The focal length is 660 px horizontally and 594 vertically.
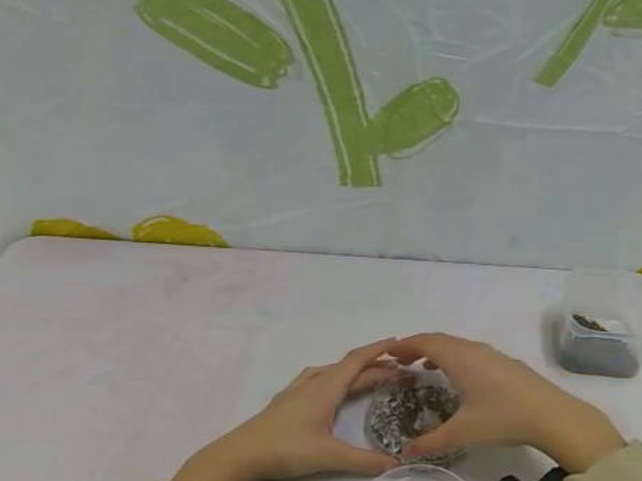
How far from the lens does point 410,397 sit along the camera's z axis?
0.554 metres

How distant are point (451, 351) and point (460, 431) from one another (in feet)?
0.206

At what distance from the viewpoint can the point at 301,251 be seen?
712 mm

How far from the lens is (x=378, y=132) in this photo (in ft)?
1.903

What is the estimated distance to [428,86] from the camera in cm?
52.9

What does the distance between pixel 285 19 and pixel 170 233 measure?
0.295 metres

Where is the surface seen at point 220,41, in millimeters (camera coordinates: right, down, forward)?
(-73, -167, 538)

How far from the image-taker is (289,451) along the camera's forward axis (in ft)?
1.567

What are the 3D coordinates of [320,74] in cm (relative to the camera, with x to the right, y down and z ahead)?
(0.1, -14.8, 55.2)

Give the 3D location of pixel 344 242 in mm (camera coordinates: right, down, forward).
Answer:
(26, 3, 690)

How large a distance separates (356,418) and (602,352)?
0.759ft

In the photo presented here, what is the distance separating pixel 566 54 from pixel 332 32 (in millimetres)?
183

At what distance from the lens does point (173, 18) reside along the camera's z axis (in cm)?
52.3

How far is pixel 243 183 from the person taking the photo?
0.656 metres

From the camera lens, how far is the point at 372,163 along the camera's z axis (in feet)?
1.985

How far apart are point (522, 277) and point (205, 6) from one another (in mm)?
399

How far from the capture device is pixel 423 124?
1.823ft
